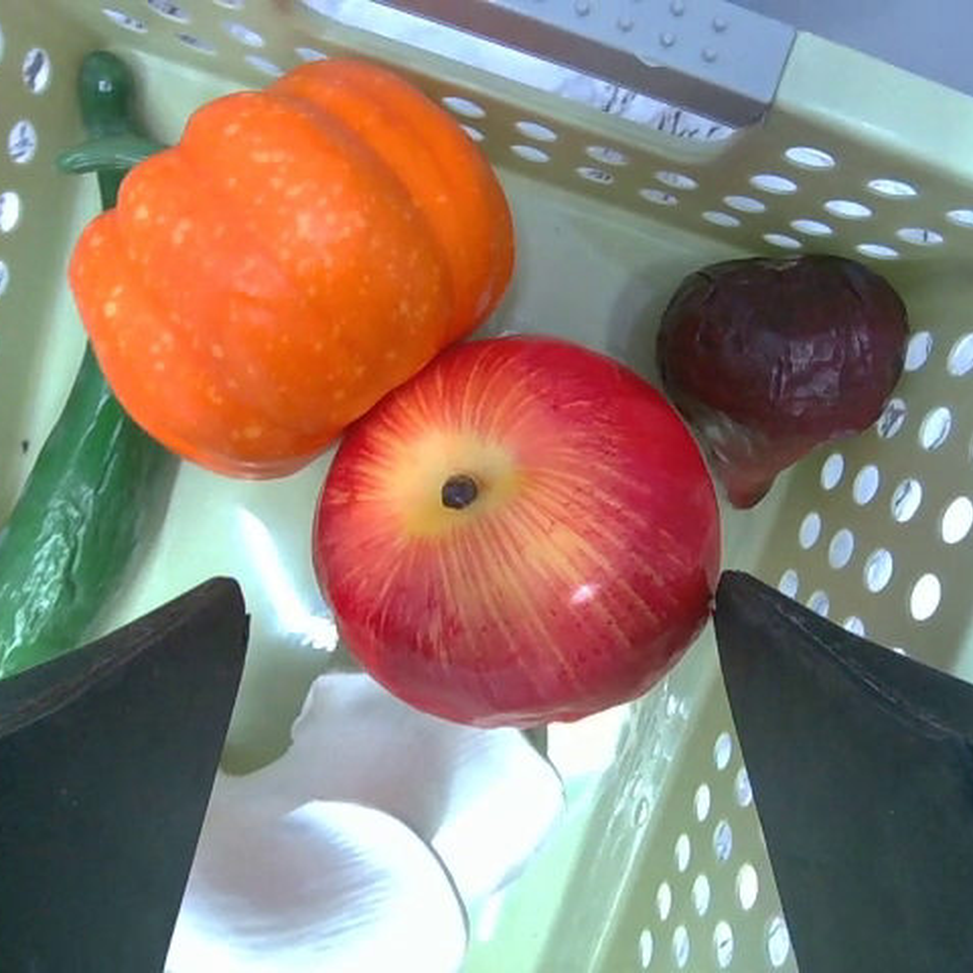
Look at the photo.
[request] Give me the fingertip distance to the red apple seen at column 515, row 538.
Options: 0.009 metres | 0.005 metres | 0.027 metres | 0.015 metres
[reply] 0.027 metres
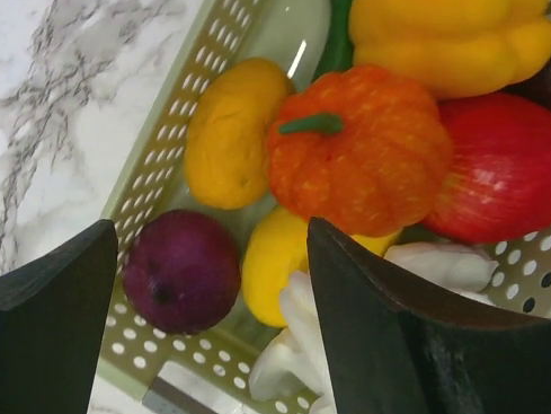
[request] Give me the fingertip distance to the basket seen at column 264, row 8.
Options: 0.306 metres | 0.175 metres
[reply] 0.175 metres
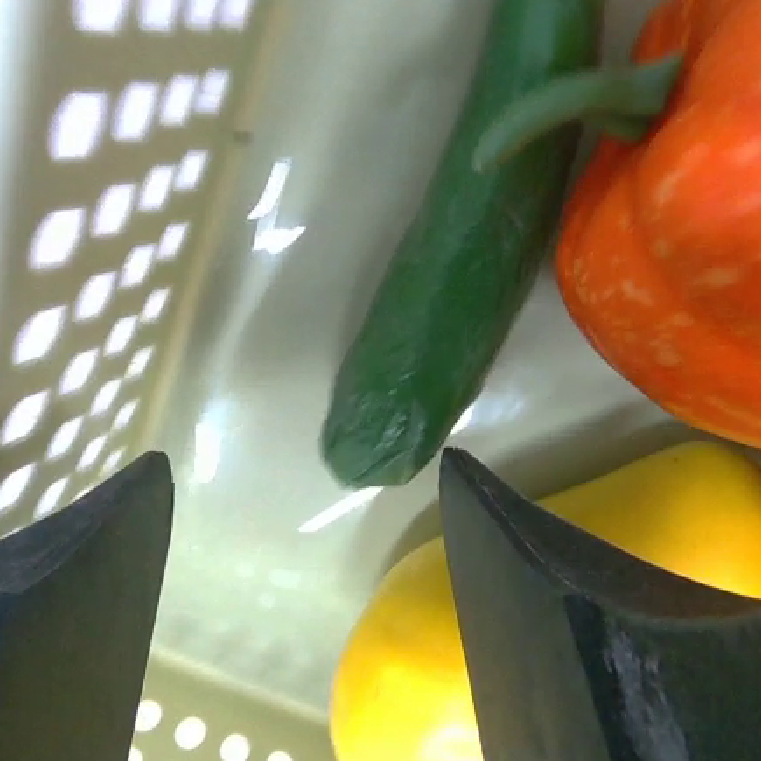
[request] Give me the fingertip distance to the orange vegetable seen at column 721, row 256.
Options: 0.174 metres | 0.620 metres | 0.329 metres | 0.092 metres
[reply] 0.092 metres
